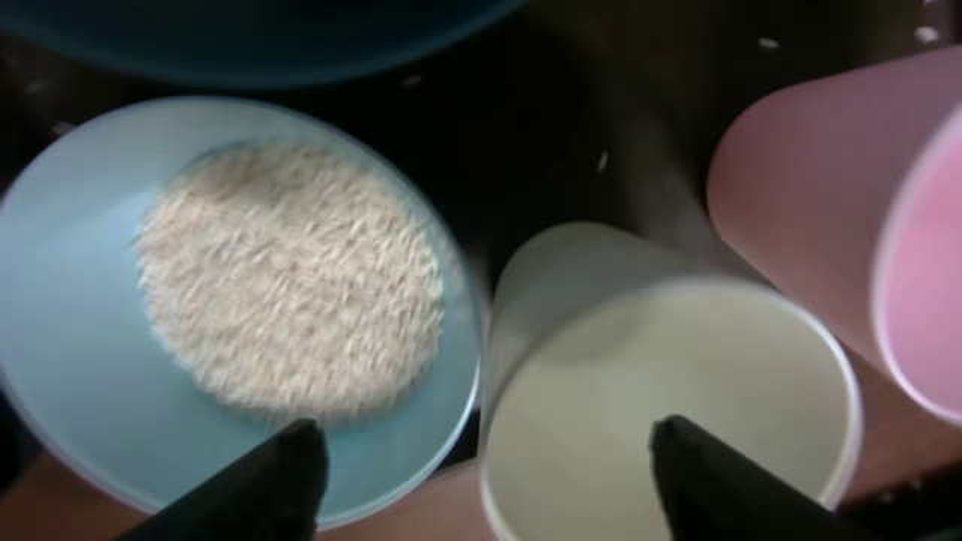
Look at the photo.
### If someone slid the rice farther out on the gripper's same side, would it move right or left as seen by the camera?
Left.

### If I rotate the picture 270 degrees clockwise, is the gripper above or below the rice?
Above.

